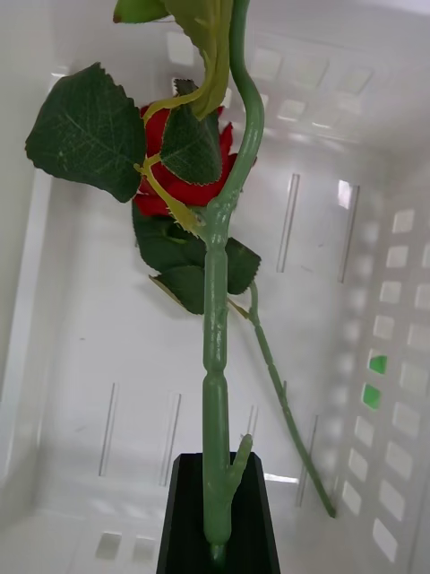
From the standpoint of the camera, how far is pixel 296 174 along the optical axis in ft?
0.861

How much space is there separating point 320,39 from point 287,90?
0.134 ft

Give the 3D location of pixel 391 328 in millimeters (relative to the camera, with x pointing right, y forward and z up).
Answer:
(123, 237, -27)

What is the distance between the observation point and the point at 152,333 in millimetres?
264

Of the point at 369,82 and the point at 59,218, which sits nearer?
the point at 369,82

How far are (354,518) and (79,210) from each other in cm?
29.7

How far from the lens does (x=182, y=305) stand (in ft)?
0.812

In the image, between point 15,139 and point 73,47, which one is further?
point 15,139

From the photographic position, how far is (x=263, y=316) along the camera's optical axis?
266 mm

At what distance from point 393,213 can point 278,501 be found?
234mm

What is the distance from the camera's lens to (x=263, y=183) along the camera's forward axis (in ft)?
0.861

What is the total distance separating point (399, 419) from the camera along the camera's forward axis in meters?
0.213

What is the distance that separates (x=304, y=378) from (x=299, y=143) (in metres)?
0.177

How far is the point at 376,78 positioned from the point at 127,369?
0.793 feet

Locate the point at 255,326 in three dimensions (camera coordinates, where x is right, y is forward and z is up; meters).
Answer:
(0.034, 0.264, -0.028)

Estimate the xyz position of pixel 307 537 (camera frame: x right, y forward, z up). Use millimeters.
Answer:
(74, 266, -191)

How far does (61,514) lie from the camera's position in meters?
0.265

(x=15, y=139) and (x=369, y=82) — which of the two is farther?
(x=15, y=139)

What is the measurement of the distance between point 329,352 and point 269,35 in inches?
8.22

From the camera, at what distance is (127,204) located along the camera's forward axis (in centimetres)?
26.2

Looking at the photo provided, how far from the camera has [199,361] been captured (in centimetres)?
26.4
